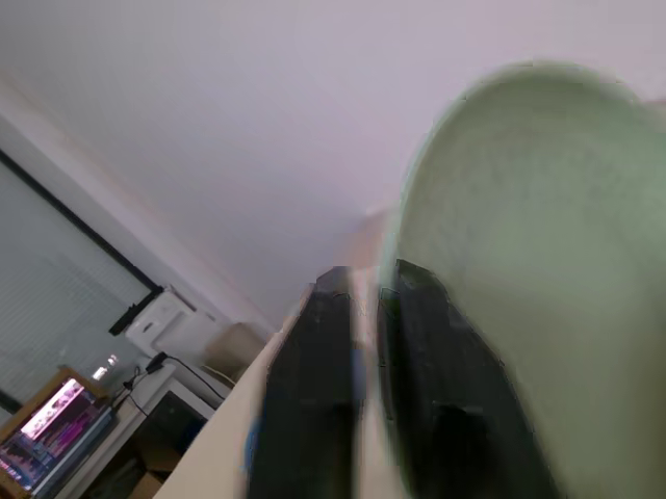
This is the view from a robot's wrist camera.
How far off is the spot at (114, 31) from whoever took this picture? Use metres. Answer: 0.891 metres, roughly.
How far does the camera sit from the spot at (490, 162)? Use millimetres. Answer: Roughly 136 millimetres from the viewpoint.
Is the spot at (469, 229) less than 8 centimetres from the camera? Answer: nope
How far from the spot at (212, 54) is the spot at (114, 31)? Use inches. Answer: approx 10.4 inches
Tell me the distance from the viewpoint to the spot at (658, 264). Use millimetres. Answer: Its depth is about 157 millimetres.
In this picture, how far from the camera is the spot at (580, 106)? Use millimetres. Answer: Maybe 151 millimetres.
